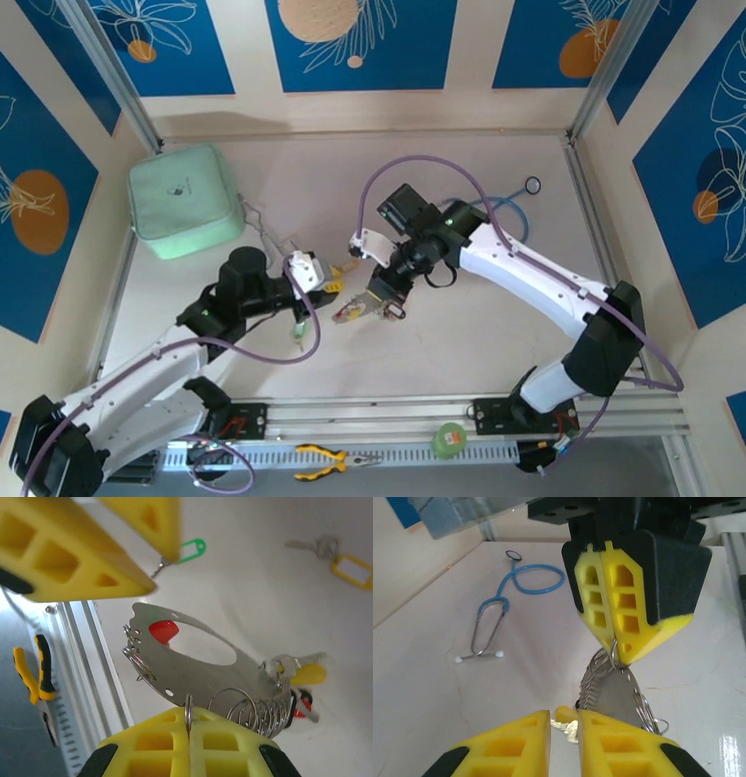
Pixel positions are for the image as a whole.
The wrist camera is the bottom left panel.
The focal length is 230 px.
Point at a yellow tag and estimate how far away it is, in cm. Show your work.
Location: (309, 673)
Endpoints: (295, 675), (326, 672)
Apparent span = √((326 − 295)² + (675 − 672)²) = 31 px
Actual span ≈ 3.2 cm
Distance = focal length × actual span / apparent span = 230 × 3.2 / 31 = 23.7 cm
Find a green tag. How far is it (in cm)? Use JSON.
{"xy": [192, 550], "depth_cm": 28.4}
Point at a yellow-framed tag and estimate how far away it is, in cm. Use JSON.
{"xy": [349, 570], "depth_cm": 23.1}
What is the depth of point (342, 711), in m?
0.230
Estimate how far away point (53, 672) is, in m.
0.341
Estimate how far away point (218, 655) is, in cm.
26.9
